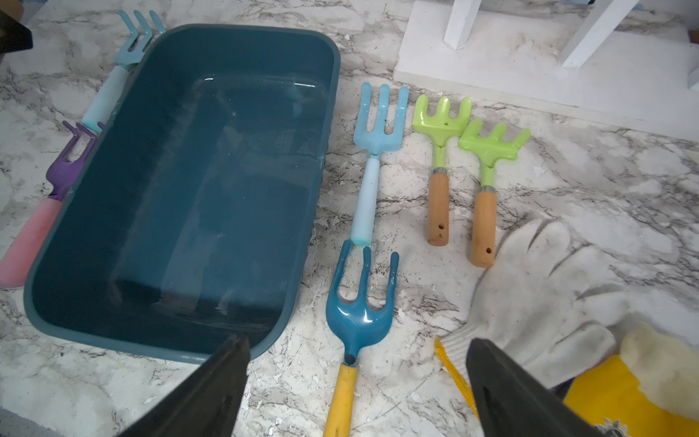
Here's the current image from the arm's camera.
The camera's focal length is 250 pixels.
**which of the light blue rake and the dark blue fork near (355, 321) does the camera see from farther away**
the light blue rake

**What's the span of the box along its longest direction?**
about 35.2 cm

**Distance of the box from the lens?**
about 31.2 cm

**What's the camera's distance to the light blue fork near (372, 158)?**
about 30.2 cm

